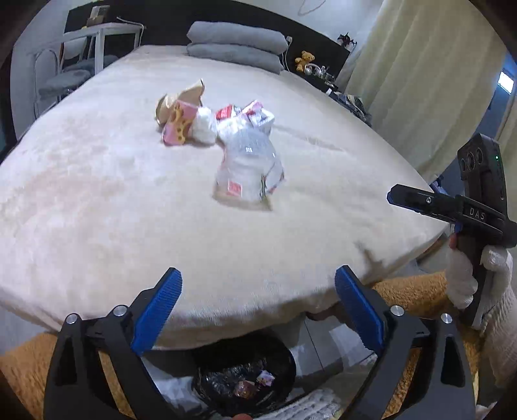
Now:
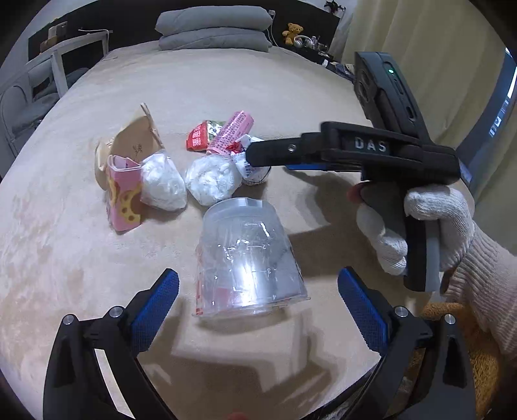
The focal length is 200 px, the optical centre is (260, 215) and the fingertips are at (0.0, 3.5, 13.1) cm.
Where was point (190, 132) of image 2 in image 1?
[219, 110]
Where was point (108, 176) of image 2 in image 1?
[176, 108]
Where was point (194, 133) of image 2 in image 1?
[222, 110]
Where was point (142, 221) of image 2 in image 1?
[184, 143]
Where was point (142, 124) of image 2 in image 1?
[198, 91]
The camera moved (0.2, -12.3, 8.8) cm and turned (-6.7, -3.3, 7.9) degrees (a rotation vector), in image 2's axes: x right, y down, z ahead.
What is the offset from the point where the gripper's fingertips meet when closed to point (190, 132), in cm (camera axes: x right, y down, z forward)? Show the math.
Match in image 1: (219, 110)
Lens distortion: too large to triangulate
Depth ≈ 23.6 cm
Right of the camera ≈ -9.2 cm
Down from the camera ≈ -11.0 cm
From the fingertips = (right, down, depth) - fingertips = (-9.2, -11.0, 23.6) - (0.0, 3.5, 13.1) = (-9.2, -14.5, 10.5) cm
Would the fingertips close on that exact spot? no
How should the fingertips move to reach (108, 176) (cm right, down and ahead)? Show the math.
Match in image 1: (176, 108)
Lens distortion: too large to triangulate
Depth ≈ 12.5 cm
Right of the camera ≈ -12.2 cm
Down from the camera ≈ -3.1 cm
From the fingertips = (right, down, depth) - fingertips = (-12.2, -3.1, 12.5) - (0.0, 3.5, 13.1) = (-12.2, -6.6, -0.6) cm
Would the fingertips close on that exact spot? no
